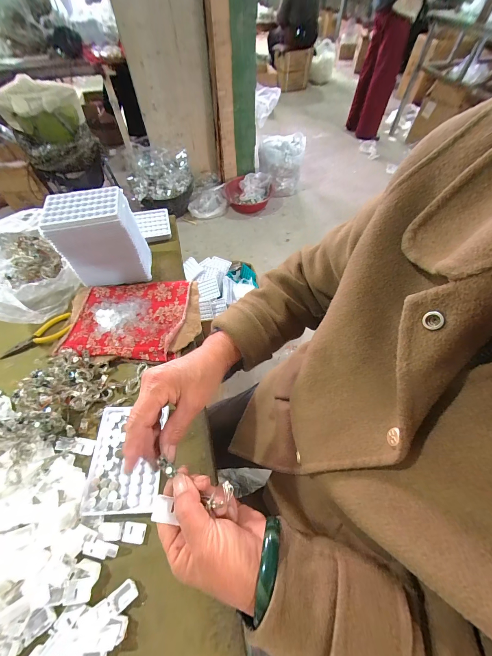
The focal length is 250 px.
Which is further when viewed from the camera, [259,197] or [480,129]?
[259,197]

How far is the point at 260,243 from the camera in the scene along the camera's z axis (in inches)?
61.72

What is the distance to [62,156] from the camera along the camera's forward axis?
1235 mm

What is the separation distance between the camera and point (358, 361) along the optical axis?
0.755ft

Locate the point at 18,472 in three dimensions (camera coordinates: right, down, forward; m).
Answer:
(-0.285, 0.181, 0.316)

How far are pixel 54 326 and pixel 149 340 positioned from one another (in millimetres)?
193

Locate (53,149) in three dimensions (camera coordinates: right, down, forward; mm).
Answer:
(-919, -853, 1208)

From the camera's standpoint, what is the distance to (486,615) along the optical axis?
0.141 m

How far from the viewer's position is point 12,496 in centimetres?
30.7

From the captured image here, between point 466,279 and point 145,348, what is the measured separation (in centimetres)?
41.1

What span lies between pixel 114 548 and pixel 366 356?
0.355 metres

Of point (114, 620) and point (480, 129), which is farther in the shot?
point (114, 620)

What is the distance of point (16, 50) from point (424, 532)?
2468mm

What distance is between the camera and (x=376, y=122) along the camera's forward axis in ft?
6.638

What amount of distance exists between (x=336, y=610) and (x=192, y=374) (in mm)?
216

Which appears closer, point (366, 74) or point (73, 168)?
point (73, 168)

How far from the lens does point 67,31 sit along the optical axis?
4.706 ft

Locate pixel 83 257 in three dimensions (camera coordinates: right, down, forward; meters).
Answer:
(-0.290, -0.125, 0.451)

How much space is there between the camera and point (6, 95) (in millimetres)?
1024

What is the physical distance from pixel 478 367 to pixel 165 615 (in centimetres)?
38.5

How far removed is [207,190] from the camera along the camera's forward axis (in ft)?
5.801

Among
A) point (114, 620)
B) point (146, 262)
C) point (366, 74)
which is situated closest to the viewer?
point (114, 620)

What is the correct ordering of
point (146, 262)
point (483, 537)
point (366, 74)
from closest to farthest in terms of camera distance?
point (483, 537) < point (146, 262) < point (366, 74)
